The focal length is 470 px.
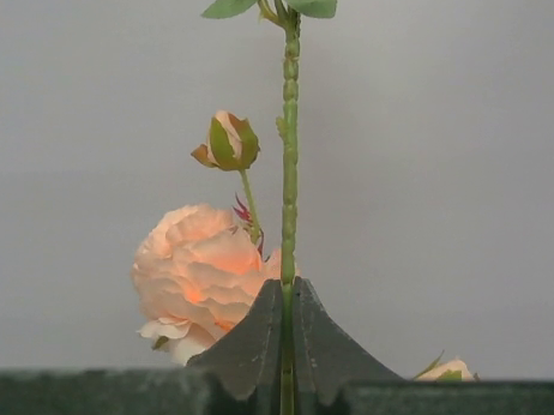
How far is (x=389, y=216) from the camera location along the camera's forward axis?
1.460 feet

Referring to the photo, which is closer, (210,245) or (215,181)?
(210,245)

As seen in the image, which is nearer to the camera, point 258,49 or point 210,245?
point 210,245

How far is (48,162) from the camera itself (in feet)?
1.57

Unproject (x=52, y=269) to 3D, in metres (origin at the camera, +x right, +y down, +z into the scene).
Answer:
(-0.232, 0.064, 0.487)

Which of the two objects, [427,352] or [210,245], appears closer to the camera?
[210,245]

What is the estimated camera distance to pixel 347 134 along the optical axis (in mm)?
445

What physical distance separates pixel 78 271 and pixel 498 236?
0.42 metres

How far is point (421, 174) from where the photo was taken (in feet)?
1.44

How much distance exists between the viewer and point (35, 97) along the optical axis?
47.7 centimetres

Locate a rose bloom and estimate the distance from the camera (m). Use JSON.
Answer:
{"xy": [203, 277], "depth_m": 0.185}

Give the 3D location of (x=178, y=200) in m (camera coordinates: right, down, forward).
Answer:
(-0.097, -0.006, 0.467)

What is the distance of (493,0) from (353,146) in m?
0.18

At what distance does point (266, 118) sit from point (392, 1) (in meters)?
0.16

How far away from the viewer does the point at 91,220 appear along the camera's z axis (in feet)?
1.57

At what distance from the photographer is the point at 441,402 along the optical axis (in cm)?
3.1

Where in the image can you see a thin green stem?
[290,121]

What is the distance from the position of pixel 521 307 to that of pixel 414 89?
0.764ft

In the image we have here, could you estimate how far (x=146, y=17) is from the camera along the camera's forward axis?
0.46 metres
